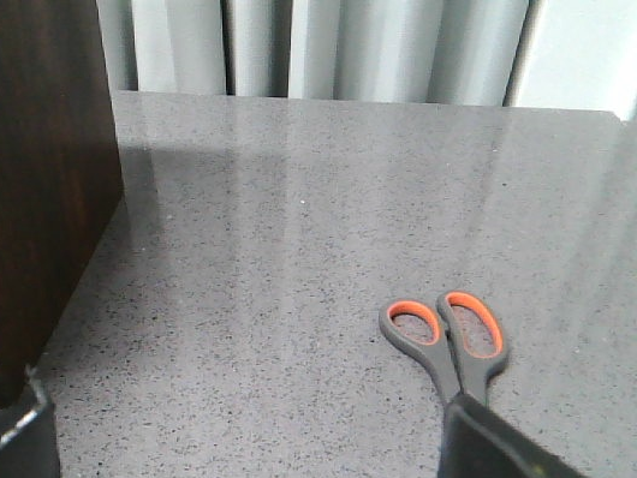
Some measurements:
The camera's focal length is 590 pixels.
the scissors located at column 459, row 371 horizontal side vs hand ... right
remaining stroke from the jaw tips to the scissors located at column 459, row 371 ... 21 cm
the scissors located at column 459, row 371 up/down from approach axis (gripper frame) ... down by 11 cm
